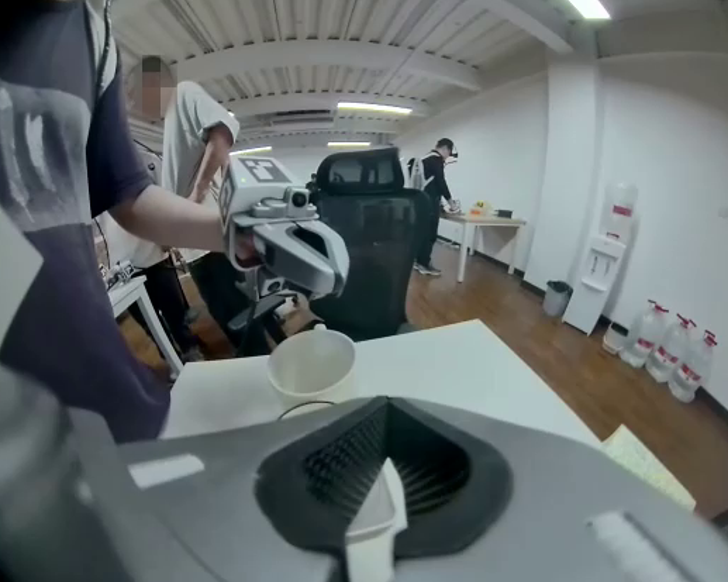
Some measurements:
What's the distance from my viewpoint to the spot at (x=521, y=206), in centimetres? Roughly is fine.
About 210 cm.

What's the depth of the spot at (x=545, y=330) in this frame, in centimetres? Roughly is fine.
About 136 cm.

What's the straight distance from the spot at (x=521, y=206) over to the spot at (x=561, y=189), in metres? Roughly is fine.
About 0.66 m.

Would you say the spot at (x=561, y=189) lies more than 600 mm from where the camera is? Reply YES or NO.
YES.

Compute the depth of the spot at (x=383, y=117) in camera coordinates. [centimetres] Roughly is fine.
About 440 cm.

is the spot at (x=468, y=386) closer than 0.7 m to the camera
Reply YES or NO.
YES.

